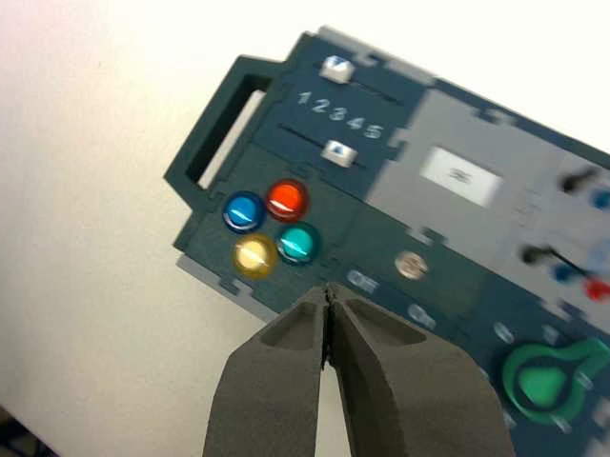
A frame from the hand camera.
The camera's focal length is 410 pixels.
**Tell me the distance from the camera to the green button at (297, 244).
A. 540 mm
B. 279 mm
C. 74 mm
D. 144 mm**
B

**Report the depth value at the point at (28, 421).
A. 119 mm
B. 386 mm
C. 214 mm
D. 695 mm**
B

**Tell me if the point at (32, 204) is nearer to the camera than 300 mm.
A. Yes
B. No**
B

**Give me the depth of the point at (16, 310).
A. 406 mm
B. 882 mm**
A

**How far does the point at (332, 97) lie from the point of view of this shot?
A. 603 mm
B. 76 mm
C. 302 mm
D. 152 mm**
C

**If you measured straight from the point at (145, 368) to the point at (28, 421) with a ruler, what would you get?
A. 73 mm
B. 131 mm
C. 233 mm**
B

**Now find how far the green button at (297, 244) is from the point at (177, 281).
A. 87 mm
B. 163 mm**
B

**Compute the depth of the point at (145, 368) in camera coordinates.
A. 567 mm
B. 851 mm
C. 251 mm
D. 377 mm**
D

